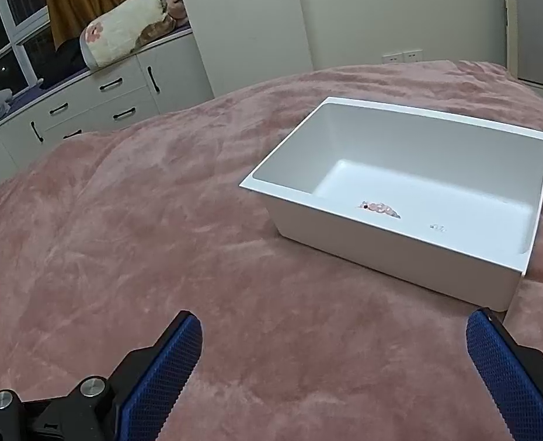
Query: Depth-wise, which is further back, the pink cover at (153, 252) or the white storage box at (503, 276)? Tell me briefly.
Result: The pink cover is farther.
Query: Would point (392, 224) be farther from the viewpoint than point (321, 90)? Write 1 for yes and 0 for no.
Result: 0
Query: How far is point (472, 144) from where the picture was taken (inches)? Tell me briefly.
Result: 13.6 in from the camera.
Query: Which has the larger distance to the camera, point (291, 248) or point (421, 336)? Tell me briefly.
Result: Point (291, 248) is the more distant one.
